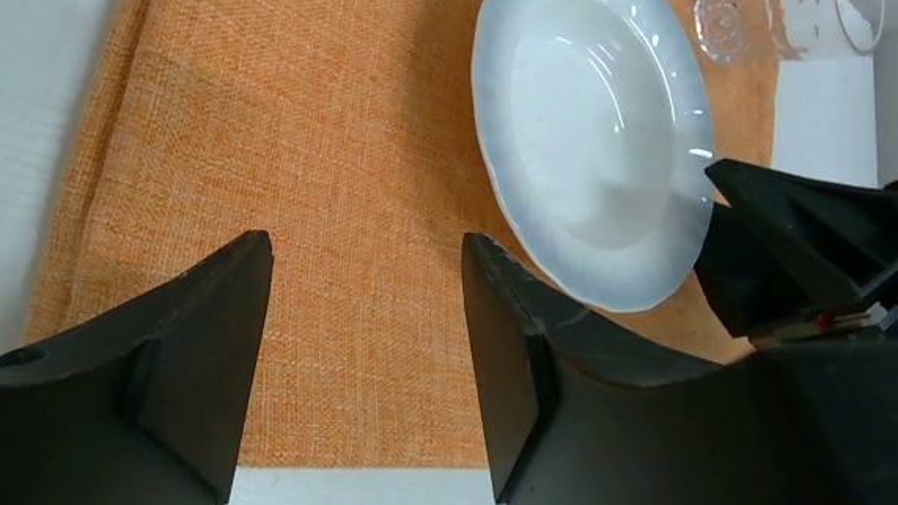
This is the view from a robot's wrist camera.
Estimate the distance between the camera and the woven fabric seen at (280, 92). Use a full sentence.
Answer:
Seen from the camera, the woven fabric seen at (280, 92) lies at a depth of 22.2 cm.
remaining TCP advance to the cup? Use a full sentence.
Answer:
Only counting the approach direction, the cup is forward of the fingertip plane by 24.6 cm.
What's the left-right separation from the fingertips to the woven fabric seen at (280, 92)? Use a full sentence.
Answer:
To line the gripper up with the woven fabric seen at (280, 92), it needs to move 3.7 cm left.
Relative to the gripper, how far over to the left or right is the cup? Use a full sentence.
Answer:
Measured left/right from the fingertips, the cup sits 26.4 cm right.
